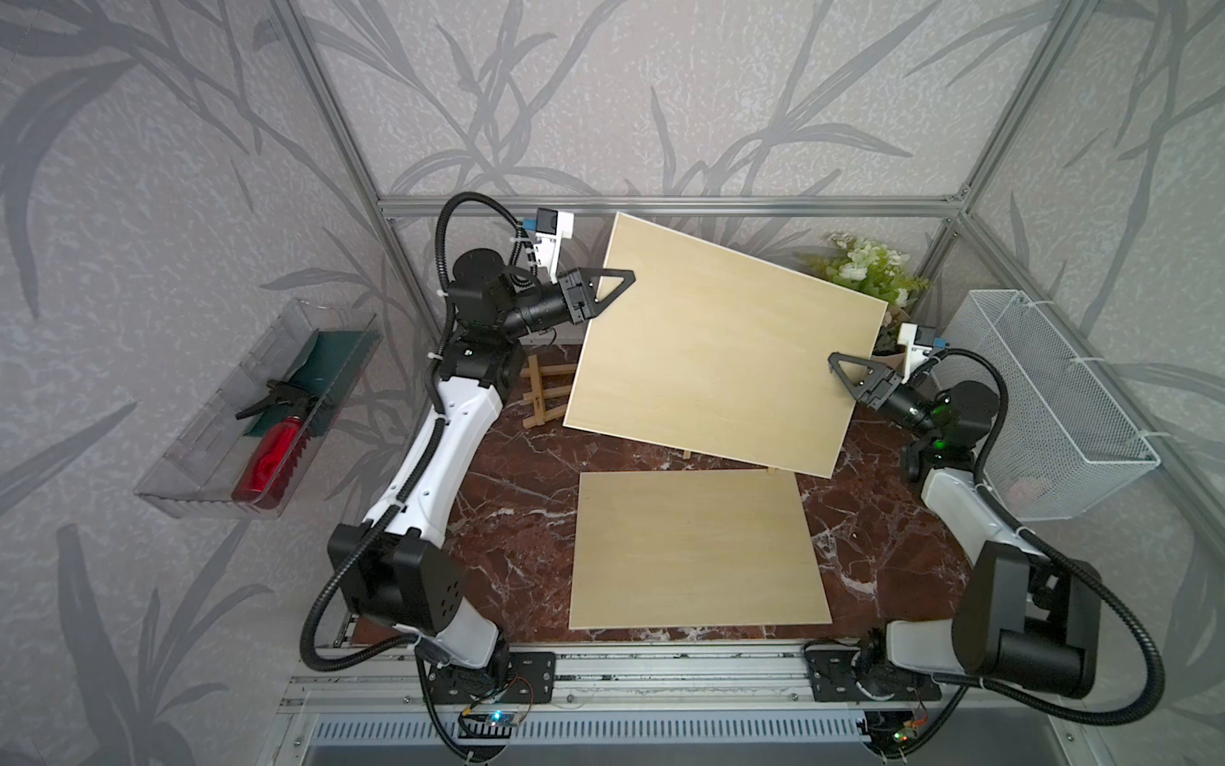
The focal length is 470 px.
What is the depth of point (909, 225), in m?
1.015
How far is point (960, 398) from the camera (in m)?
0.612
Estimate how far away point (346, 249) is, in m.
0.894
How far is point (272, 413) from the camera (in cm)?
66.0
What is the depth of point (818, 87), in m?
0.817
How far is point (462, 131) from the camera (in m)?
0.865
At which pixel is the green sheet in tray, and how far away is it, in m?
(335, 367), 0.687 m
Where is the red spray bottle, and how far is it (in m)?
(264, 476), 0.570 m
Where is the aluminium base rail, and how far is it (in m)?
(322, 705), 0.737 m
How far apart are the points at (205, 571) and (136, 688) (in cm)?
12.9
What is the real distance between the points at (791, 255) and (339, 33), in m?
0.925
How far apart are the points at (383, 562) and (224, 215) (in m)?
0.534
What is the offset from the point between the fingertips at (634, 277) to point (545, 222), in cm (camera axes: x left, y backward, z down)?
11.0, 5.0, -5.8
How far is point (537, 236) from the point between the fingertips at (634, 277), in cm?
13.5
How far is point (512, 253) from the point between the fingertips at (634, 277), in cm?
16.1
